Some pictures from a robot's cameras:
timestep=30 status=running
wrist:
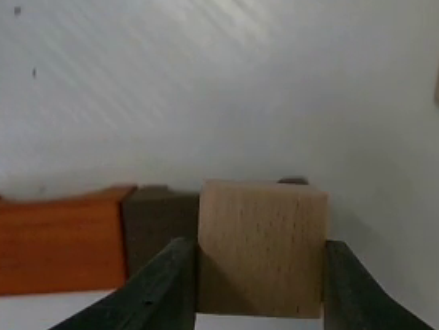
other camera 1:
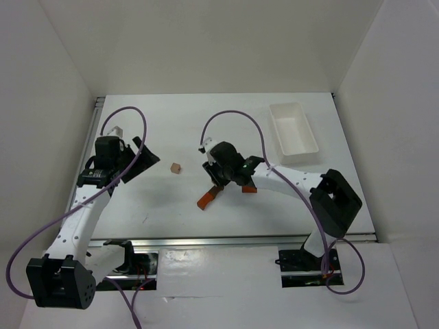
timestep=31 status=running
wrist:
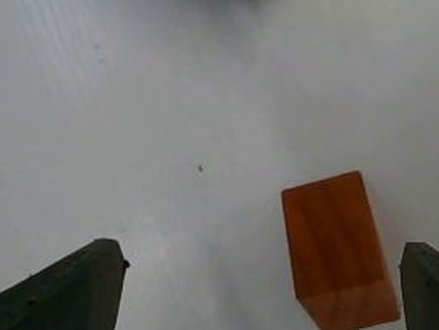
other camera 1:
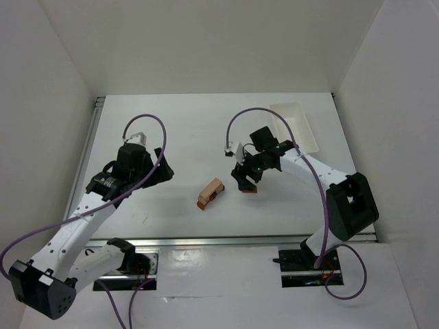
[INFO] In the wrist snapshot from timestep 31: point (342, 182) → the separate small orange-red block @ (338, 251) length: 1.0 inches
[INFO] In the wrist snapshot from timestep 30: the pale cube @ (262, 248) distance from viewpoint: 5.7 inches
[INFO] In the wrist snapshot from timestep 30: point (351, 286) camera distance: 4.2 inches
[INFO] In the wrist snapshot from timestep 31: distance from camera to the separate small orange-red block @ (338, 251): 8.0 inches
